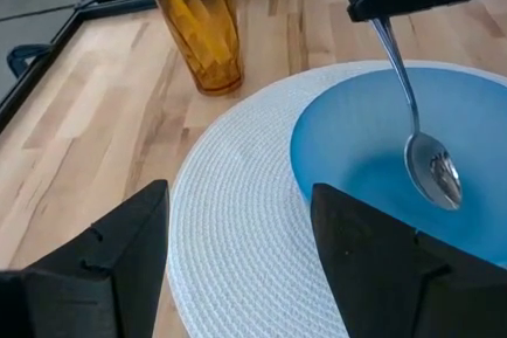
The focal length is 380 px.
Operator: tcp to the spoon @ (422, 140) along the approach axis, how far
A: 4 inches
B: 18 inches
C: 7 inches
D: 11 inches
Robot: C
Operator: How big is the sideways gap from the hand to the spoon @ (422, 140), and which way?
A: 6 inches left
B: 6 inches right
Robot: B
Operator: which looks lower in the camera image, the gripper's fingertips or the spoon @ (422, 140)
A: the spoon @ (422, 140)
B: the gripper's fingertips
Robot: B
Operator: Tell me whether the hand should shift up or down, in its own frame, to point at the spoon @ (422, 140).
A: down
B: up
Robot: A
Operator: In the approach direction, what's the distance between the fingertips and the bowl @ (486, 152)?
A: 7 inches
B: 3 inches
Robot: A
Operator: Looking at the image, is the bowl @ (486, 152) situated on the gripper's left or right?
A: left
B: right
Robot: B
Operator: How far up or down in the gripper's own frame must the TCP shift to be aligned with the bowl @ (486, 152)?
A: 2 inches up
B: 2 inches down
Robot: B
